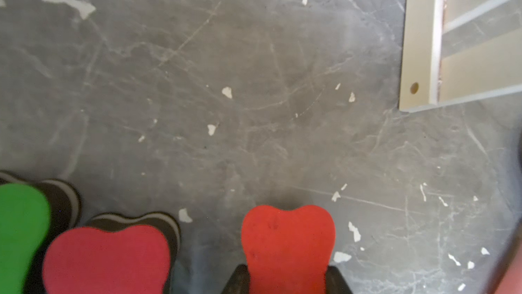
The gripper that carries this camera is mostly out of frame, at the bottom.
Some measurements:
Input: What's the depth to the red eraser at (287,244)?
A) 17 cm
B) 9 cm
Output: B
